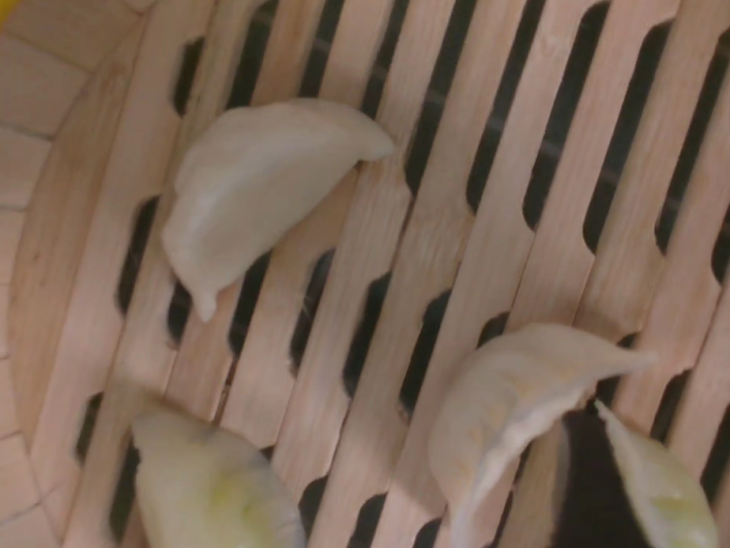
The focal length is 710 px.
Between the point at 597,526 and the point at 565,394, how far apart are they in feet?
0.187

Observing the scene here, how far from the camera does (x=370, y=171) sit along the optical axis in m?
0.168

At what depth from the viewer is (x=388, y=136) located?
16.7cm

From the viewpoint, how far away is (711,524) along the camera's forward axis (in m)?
0.141

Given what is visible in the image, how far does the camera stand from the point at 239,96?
0.170 meters

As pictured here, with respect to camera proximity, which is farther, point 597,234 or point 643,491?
point 597,234

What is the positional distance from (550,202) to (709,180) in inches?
1.37

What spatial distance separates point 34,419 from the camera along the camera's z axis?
0.568 feet

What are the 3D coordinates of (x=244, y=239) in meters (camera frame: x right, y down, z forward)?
(-0.026, -0.007, 0.156)

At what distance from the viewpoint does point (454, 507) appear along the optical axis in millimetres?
151

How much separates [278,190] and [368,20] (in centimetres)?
4.7

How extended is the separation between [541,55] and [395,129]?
3.7cm

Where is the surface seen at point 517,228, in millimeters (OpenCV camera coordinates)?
(35, -11, 162)

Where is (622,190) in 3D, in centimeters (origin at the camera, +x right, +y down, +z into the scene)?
(5.8, -1.9, 15.9)

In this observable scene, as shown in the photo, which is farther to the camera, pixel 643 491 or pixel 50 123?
pixel 50 123

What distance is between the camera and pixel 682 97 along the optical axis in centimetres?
15.6

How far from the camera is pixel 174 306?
174mm

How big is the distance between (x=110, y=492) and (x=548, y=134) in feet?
0.433

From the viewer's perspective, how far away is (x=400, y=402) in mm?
168

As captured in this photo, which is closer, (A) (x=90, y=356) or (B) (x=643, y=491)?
(B) (x=643, y=491)

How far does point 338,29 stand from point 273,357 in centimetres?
7.7
